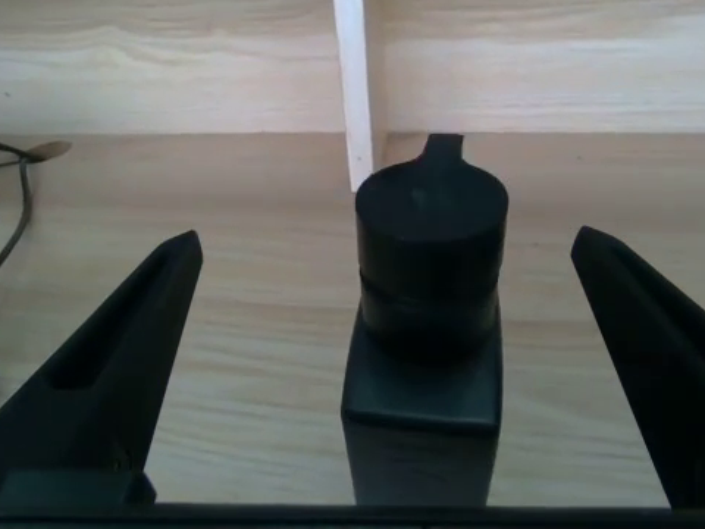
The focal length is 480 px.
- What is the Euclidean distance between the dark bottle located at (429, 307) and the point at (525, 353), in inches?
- 6.0 inches
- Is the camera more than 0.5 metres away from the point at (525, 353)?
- no
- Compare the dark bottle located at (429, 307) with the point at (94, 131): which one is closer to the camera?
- the dark bottle located at (429, 307)
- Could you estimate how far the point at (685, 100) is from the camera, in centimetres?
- 34.7 centimetres
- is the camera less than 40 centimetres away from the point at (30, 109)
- no
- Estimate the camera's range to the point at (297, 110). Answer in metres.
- 0.423 metres
